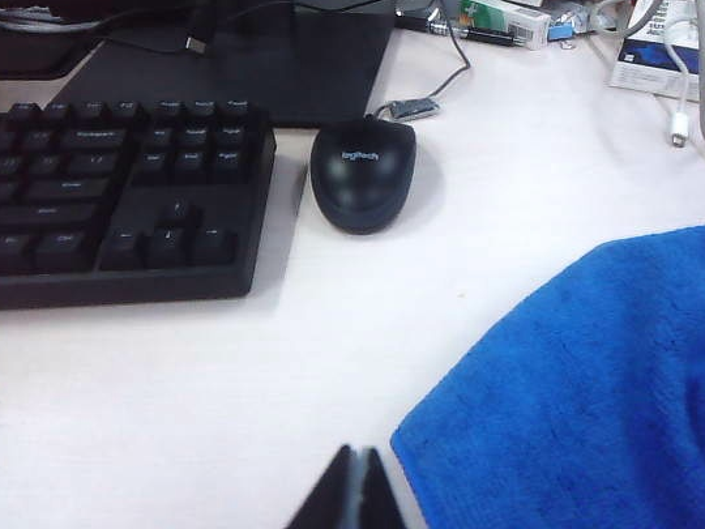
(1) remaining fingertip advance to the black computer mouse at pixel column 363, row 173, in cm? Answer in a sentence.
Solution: Counting only the direction the gripper points, the black computer mouse at pixel column 363, row 173 is ahead of the jaw tips by 23.1cm.
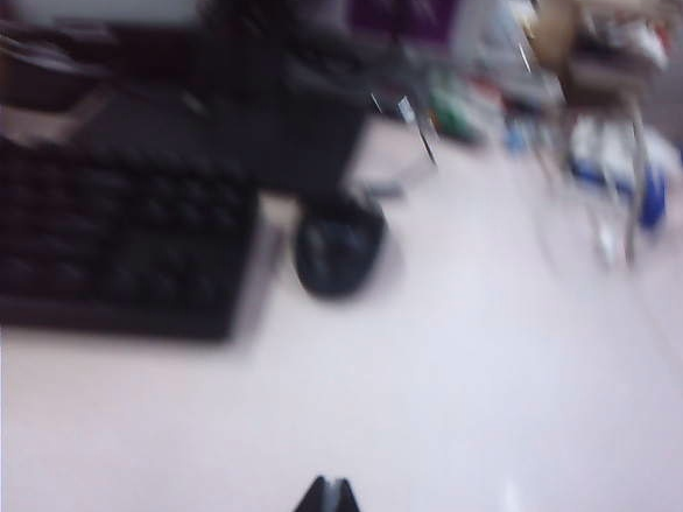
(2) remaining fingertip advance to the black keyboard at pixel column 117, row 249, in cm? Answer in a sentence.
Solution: Counting only the direction the gripper points, the black keyboard at pixel column 117, row 249 is ahead of the jaw tips by 20.0cm.
